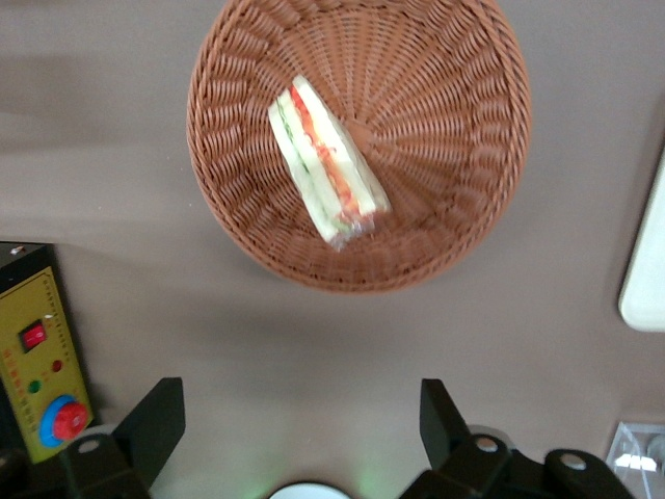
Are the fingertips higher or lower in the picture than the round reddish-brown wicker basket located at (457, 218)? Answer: The fingertips are lower in the picture.
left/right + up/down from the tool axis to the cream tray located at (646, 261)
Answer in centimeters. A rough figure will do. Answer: To line the gripper up with the cream tray, it should move 34 cm to the right and 0 cm up.
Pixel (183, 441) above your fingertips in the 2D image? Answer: No.
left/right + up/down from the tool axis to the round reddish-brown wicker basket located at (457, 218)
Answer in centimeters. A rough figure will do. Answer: To line the gripper up with the round reddish-brown wicker basket, it should move 13 cm to the right and 5 cm up.
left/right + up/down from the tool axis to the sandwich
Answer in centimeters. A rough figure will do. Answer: To line the gripper up with the sandwich, it should move 0 cm to the right and 10 cm up.
